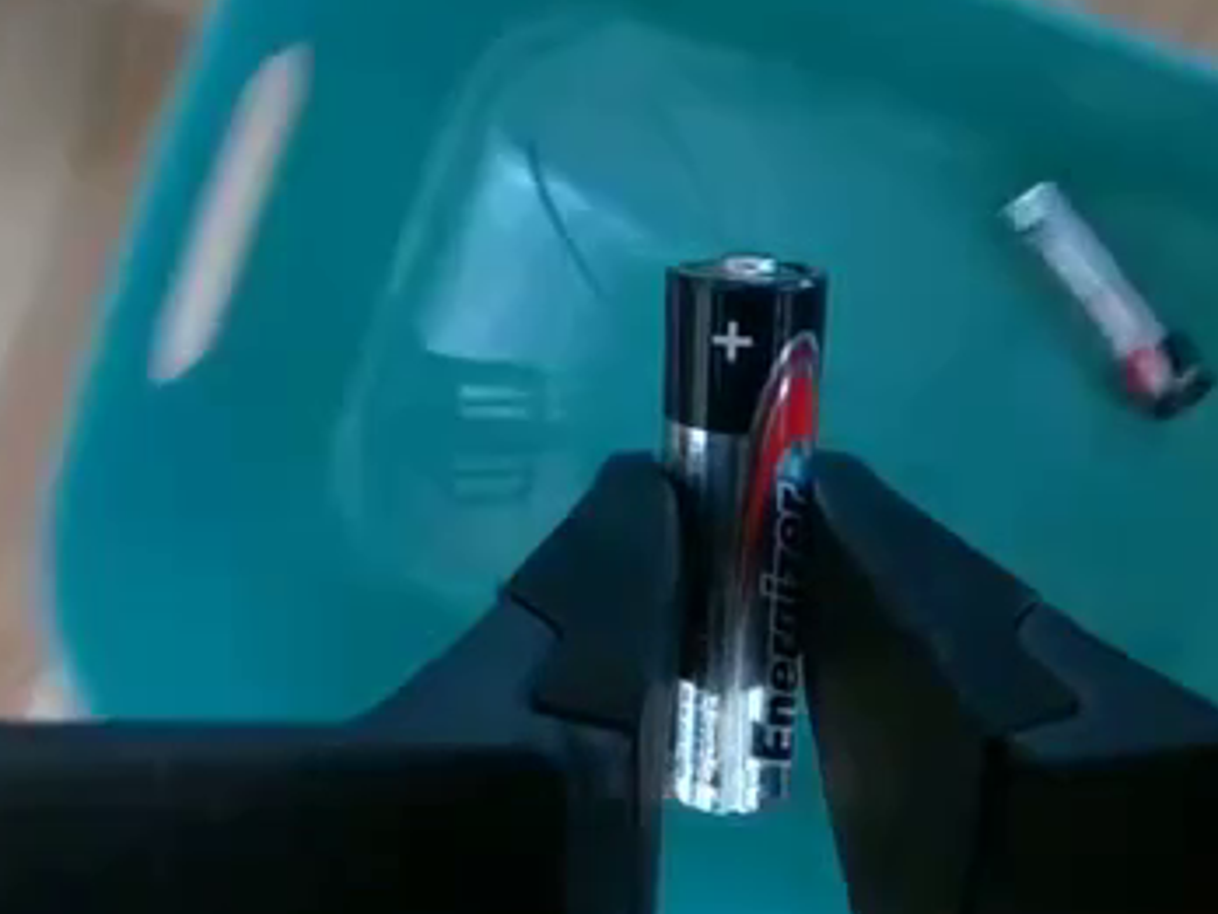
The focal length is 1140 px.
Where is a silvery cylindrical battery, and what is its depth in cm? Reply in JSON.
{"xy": [743, 348], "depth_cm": 9.5}
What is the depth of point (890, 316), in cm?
20.7
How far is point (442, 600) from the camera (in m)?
0.21
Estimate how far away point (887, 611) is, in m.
0.07
